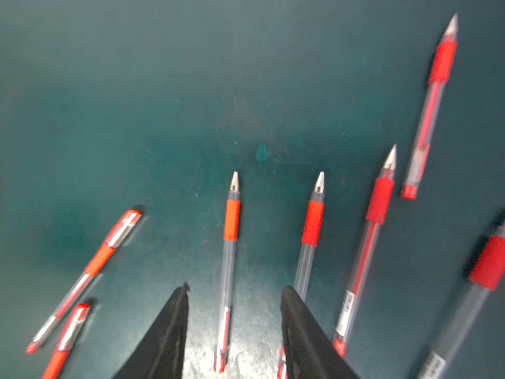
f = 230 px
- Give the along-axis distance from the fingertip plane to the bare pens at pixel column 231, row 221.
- 3.4 in
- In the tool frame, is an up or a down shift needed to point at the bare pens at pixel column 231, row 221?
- down
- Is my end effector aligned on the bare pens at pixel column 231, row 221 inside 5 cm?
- yes
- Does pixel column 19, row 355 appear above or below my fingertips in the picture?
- below
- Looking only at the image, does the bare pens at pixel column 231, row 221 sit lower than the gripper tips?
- no
